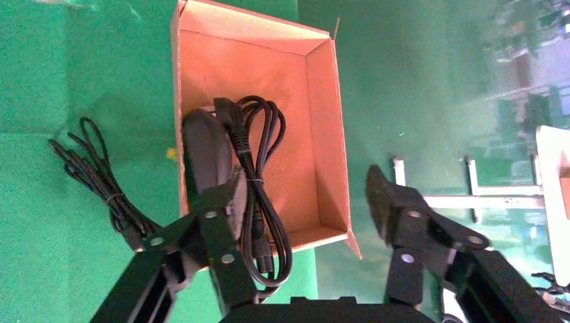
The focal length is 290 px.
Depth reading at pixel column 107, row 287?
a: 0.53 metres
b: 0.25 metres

b

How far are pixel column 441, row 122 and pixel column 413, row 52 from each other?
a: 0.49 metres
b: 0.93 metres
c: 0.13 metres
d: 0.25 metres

a

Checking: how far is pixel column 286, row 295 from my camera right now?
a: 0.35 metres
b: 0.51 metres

a

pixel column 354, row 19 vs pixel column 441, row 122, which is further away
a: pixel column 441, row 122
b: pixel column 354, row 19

a

